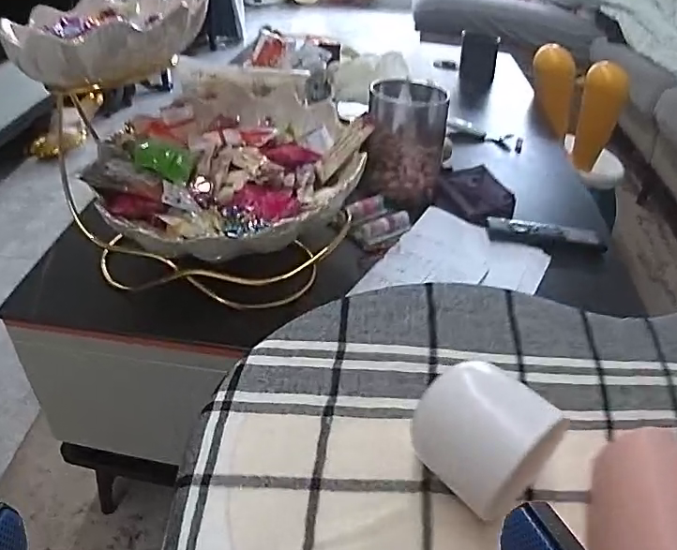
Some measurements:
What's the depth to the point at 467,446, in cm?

26.3 cm

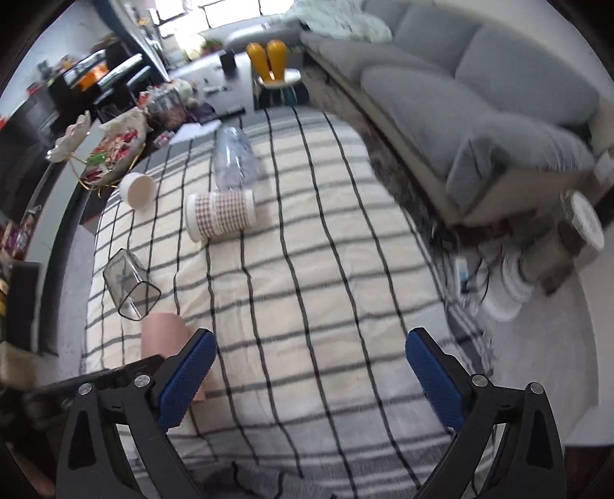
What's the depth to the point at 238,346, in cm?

26.4 cm

